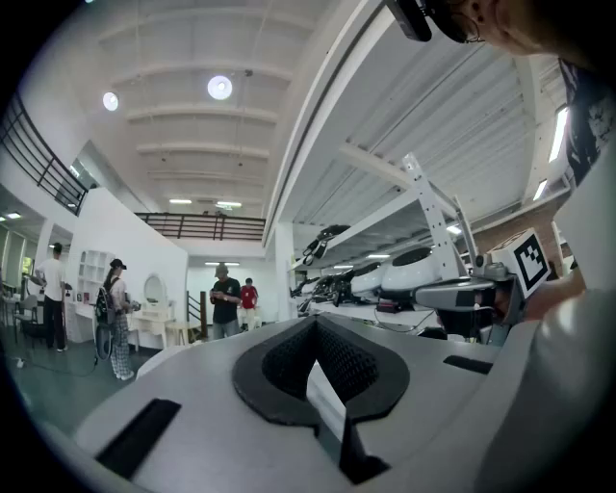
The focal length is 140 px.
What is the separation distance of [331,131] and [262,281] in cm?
515.5

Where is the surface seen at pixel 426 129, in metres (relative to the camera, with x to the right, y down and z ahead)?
(1.178, -1.197, 1.020)

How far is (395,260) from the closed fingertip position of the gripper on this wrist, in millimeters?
607

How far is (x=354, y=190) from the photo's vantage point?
2.07 m

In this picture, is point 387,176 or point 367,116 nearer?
point 367,116

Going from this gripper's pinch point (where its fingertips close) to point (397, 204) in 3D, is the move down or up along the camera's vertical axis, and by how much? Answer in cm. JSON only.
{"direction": "up", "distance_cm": 21.9}

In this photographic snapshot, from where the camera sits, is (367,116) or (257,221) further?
(257,221)

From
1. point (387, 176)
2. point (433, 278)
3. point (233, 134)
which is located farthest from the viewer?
point (233, 134)

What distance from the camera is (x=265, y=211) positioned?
21.416ft

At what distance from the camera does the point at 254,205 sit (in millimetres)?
7484

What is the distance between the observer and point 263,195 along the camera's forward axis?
7.09 metres

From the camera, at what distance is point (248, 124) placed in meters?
3.78

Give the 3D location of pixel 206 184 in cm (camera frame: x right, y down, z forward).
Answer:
(-490.7, -286.8, 563.8)

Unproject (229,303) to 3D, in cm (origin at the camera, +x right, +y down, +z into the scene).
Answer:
(-118.4, 83.4, 185.8)

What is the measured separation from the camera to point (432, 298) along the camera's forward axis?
0.462ft

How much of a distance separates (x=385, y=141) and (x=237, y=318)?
9.687ft

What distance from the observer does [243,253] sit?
4220 mm

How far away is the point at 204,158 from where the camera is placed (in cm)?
442.9

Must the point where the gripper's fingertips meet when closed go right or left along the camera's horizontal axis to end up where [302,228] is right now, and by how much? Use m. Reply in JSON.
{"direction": "left", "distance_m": 0.201}

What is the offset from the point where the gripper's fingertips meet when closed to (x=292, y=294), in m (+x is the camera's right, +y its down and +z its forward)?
(-0.264, 0.571, 1.712)

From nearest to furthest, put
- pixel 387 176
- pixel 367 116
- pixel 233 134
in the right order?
pixel 367 116 → pixel 387 176 → pixel 233 134

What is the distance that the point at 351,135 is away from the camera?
1200 mm

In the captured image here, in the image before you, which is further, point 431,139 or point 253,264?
point 253,264

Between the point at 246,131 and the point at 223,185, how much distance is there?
293.2 cm

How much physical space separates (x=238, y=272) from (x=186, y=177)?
4.88 m

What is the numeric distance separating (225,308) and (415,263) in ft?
7.33

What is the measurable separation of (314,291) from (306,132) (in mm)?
1511
